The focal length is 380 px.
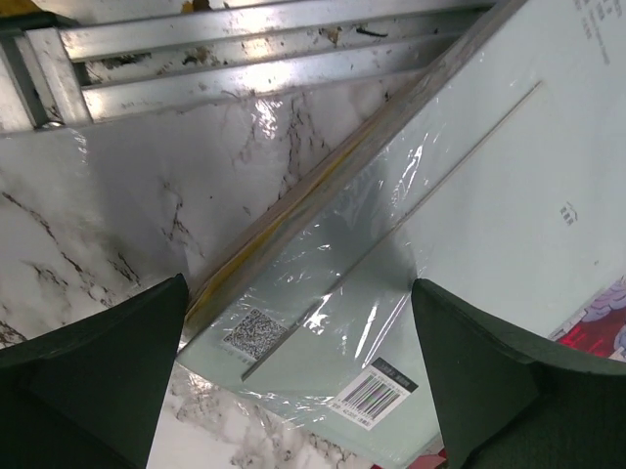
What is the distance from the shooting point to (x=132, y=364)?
4.11 inches

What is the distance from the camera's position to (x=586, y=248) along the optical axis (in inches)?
6.90

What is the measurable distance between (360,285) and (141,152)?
9.2 cm

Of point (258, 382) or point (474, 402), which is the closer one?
point (474, 402)

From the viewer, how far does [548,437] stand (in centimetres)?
6.5

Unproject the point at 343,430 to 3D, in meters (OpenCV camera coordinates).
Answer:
(0.013, 0.089, 0.177)

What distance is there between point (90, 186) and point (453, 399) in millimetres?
137

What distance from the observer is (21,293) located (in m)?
0.141

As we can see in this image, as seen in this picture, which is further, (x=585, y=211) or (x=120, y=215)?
(x=585, y=211)

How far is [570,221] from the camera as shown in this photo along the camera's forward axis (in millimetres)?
166

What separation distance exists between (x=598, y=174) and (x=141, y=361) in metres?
0.189

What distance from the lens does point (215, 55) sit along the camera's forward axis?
0.142 m

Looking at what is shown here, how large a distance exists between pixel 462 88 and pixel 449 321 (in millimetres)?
78

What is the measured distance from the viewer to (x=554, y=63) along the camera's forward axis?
0.447 ft

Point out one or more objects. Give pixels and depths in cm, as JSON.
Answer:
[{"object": "pale green book", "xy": [440, 225], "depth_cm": 14.6}]

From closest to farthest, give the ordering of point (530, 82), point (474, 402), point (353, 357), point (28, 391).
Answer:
point (28, 391) < point (474, 402) < point (530, 82) < point (353, 357)

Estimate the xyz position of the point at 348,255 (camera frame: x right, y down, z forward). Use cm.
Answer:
(1.2, 0.6, 13.9)

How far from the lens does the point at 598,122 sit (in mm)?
152
